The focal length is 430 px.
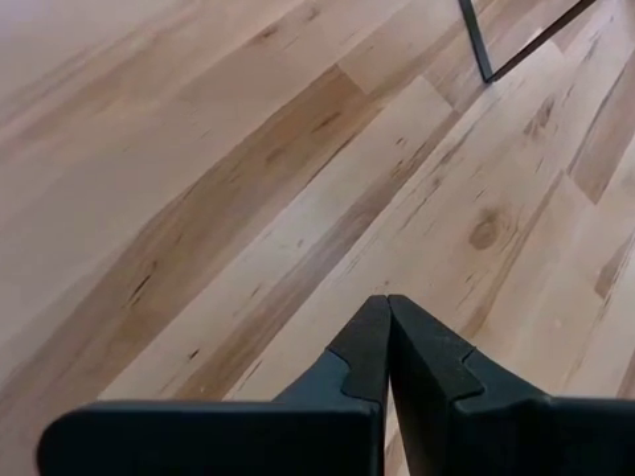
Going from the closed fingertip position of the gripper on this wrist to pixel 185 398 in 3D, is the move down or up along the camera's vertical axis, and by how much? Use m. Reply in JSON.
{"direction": "down", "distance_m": 0.058}

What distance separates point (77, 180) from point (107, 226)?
0.089 feet

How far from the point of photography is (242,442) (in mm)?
36

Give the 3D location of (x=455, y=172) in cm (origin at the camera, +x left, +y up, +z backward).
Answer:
(-9.7, 4.6, -29.4)

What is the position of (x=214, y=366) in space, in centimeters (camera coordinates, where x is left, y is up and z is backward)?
(5.1, -6.4, -21.8)

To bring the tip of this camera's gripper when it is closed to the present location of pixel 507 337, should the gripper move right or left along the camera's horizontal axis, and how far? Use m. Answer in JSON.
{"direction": "right", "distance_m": 0.108}

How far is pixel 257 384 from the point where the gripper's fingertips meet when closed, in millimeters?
136

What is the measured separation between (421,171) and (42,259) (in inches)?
8.59

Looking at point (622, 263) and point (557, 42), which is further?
point (557, 42)

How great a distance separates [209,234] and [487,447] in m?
0.20

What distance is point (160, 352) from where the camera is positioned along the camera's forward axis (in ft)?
0.70

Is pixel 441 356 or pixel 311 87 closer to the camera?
pixel 441 356

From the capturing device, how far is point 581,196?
1.078ft

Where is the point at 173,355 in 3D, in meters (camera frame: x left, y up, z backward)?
(0.069, -0.057, -0.214)

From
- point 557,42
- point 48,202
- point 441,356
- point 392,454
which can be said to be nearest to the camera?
point 441,356

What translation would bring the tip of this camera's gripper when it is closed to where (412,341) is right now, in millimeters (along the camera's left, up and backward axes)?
(2, 1, 31)

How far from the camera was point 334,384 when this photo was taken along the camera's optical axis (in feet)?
0.20

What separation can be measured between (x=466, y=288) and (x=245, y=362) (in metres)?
0.15

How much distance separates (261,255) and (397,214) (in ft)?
0.30

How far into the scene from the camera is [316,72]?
0.908ft

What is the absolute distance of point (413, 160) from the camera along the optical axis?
28.5 cm

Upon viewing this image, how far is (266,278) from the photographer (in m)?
0.24

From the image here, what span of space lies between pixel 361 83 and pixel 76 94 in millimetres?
166

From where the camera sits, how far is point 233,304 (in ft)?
0.75

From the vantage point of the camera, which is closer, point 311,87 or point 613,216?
point 311,87

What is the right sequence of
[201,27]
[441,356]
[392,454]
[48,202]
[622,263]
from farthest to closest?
[622,263], [201,27], [392,454], [48,202], [441,356]

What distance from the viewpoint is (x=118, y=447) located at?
3.7cm
